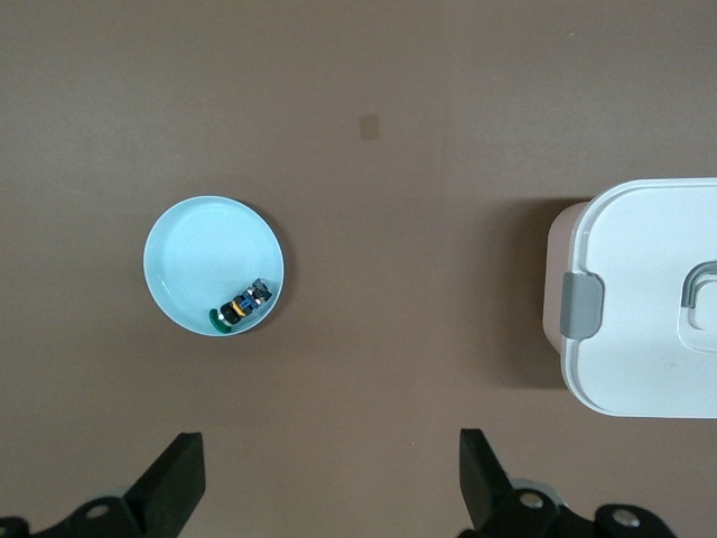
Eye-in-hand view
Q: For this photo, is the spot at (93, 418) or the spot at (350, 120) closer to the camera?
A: The spot at (350, 120) is the nearer one.
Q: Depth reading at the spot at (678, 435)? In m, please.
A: I'd say 0.598 m.
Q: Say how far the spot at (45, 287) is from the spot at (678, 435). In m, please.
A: I get 0.903 m.
